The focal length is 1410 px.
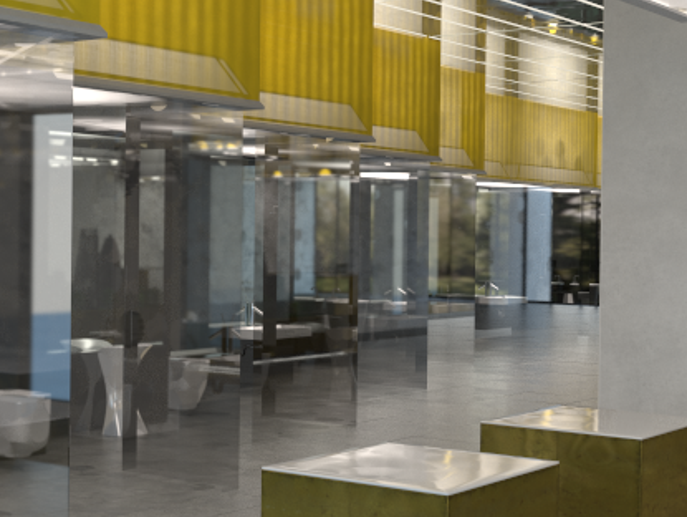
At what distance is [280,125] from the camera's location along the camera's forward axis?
17.5 meters

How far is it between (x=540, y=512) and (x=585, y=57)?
18.6 metres

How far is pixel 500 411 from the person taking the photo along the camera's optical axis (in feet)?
70.4

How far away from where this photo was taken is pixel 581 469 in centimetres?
1089

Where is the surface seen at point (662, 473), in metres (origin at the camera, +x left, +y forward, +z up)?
(-2.36, 11.03, -1.61)

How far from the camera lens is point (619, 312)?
14.0 m

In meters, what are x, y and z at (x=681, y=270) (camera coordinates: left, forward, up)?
(-3.09, 13.65, -0.11)

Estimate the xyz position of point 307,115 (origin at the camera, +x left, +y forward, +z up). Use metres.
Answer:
(0.49, 17.95, 1.82)

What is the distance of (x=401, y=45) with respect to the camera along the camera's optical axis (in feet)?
75.9

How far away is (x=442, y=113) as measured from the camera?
90.9 feet

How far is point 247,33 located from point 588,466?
5.73 metres

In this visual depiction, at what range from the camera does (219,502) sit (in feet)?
44.6

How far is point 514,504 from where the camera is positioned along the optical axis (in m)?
8.84

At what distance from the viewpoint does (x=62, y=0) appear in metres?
8.75
